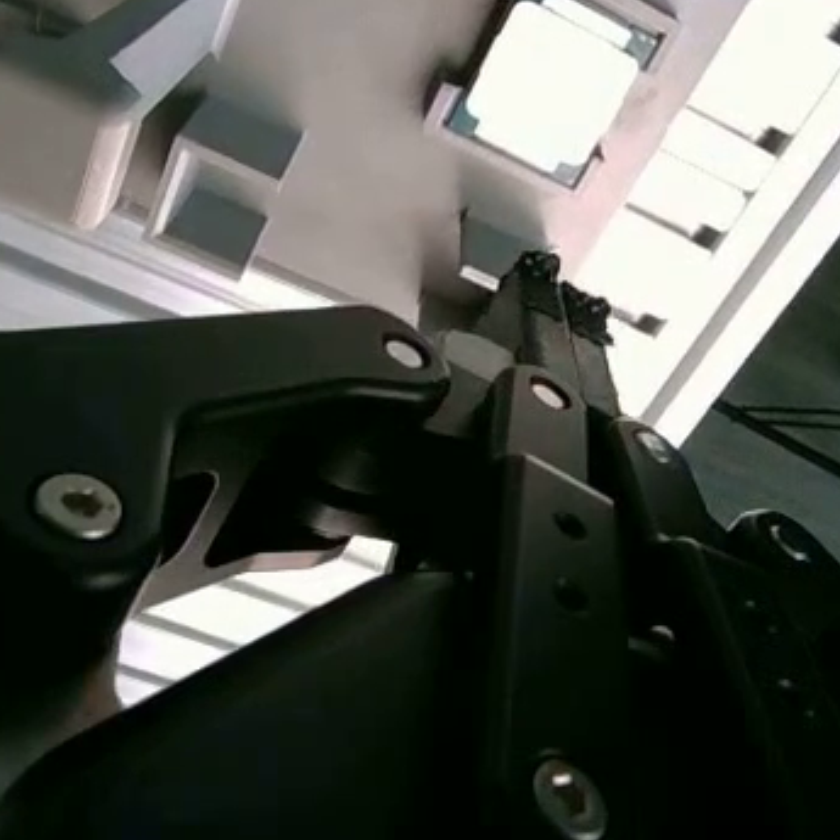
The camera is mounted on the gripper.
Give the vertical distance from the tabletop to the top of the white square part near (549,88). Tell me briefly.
It reaches 0.015 m.
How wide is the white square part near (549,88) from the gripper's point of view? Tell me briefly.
0.044 m or so.
